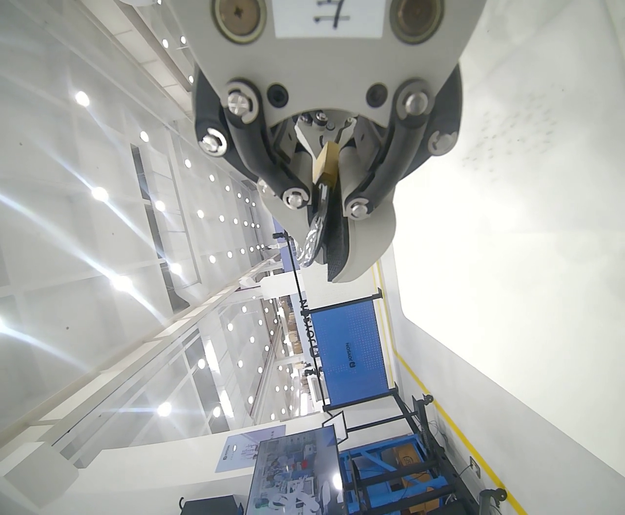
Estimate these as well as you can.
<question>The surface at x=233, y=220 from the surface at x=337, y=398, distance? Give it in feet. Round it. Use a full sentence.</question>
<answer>The segment joining the surface at x=233, y=220 and the surface at x=337, y=398 has a length of 26 feet.</answer>
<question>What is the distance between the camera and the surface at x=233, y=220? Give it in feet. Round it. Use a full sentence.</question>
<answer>The distance between the camera and the surface at x=233, y=220 comes out to 30 feet.</answer>
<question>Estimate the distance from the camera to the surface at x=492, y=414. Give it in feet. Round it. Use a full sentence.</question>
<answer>The z-distance from the camera to the surface at x=492, y=414 is 4 feet.</answer>
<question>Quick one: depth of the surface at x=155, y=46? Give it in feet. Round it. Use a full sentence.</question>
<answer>The distance between the lens and the surface at x=155, y=46 is 19 feet.</answer>
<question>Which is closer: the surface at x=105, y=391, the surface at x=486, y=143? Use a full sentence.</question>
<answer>Between the surface at x=105, y=391 and the surface at x=486, y=143, the lens is nearest to the surface at x=486, y=143.</answer>
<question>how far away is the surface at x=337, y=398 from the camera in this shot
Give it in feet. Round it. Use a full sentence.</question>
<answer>Relative to the camera, the surface at x=337, y=398 sits at a depth of 11 feet.</answer>
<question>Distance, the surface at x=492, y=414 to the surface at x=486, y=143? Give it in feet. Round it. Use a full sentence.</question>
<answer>The vector from the surface at x=492, y=414 to the surface at x=486, y=143 has a length of 6 feet.</answer>
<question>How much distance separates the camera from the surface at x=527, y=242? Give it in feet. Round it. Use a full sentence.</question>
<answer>Seen from the camera, the surface at x=527, y=242 lies at a depth of 1 foot.</answer>
